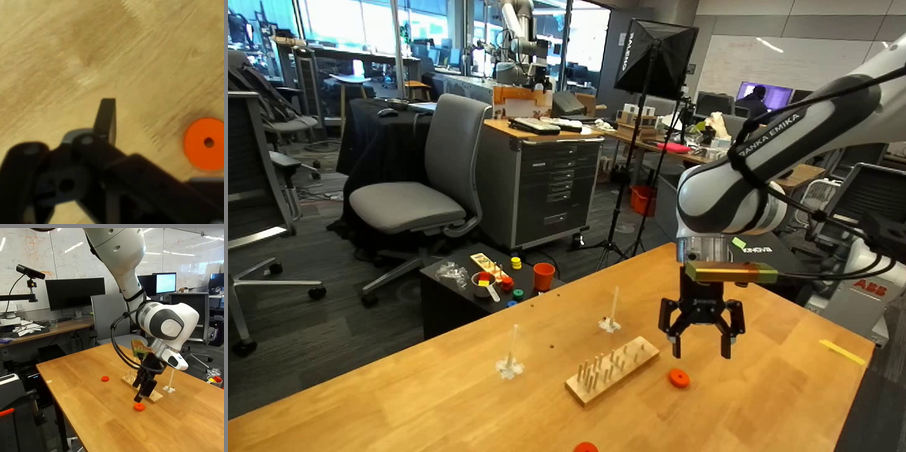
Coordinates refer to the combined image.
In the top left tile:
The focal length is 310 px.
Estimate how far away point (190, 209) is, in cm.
7.4
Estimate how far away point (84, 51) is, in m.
0.251
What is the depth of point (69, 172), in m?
0.112
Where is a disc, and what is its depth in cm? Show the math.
Location: (206, 156)
Edges: (209, 117), (209, 170)
Apparent size = 170 − 117 = 53 px
Real size ≈ 3.8 cm
Distance from the camera = focal length × real size ÷ apparent size = 310 × 3.8 ÷ 53 = 22.2 cm
